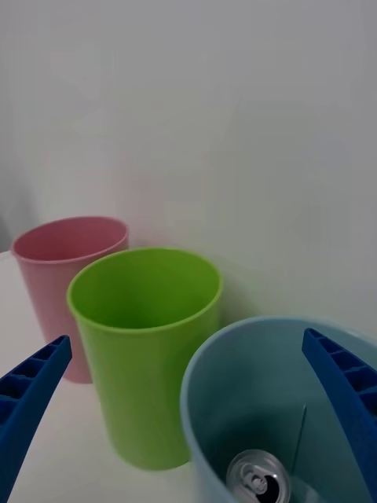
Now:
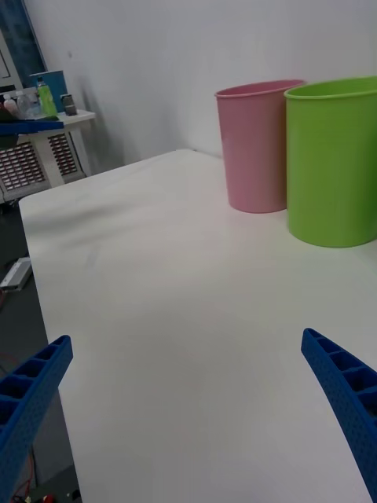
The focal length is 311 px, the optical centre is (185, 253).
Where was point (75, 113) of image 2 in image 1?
out of view
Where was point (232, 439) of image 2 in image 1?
out of view
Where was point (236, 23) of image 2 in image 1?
[74, 136]
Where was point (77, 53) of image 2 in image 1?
out of view
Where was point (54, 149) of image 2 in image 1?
out of view
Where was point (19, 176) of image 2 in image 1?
out of view
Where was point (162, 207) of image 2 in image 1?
out of view
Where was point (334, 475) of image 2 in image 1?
out of view
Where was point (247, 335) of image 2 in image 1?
out of view
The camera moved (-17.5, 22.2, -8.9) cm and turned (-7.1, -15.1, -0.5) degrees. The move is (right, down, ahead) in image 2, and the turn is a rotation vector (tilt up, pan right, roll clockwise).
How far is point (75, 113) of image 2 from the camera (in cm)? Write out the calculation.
In image 1: out of view, so can't triangulate
Estimated depth ≈ 165.0 cm
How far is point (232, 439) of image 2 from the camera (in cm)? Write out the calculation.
In image 1: out of view, so can't triangulate
Estimated depth ≈ 26.9 cm
